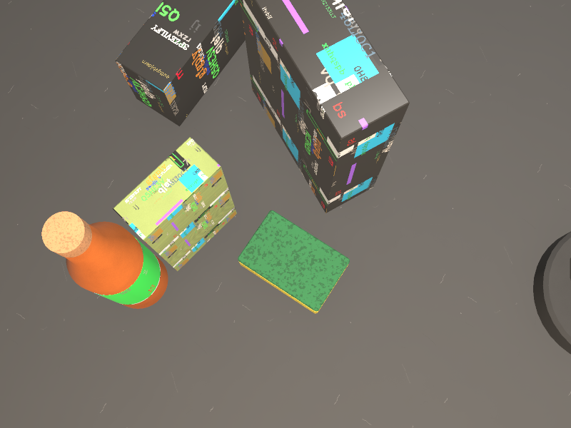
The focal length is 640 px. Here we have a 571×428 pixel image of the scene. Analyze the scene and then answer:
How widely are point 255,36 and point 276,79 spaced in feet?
0.135

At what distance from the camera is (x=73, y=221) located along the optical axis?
0.449 m

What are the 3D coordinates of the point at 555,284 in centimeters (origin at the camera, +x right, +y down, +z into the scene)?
(26.6, 6.9, 63.0)

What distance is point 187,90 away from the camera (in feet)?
2.207

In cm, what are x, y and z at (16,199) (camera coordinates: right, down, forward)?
(-29.2, -1.6, 69.4)

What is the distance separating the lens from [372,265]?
67.2cm

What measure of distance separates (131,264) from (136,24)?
34.2cm

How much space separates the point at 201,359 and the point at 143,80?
28.6 centimetres

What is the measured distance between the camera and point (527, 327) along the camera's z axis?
655 millimetres

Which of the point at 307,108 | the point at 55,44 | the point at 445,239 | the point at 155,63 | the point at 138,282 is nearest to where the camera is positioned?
the point at 307,108

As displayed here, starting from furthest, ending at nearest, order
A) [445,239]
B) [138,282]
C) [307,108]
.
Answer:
[445,239] → [138,282] → [307,108]

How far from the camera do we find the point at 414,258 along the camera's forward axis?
674mm

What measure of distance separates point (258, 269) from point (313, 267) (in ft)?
0.184

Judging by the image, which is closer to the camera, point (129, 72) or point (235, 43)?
point (129, 72)

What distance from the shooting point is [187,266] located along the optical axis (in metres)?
0.674

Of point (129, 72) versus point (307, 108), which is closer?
point (307, 108)

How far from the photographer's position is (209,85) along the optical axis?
2.360 ft

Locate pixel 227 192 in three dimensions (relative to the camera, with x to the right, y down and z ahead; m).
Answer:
(-0.055, -0.020, 0.602)

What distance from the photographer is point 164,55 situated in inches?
24.88

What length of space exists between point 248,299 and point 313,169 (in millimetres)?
154

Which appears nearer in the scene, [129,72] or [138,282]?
[138,282]

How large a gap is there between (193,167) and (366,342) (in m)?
0.262

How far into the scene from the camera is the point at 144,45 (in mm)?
635
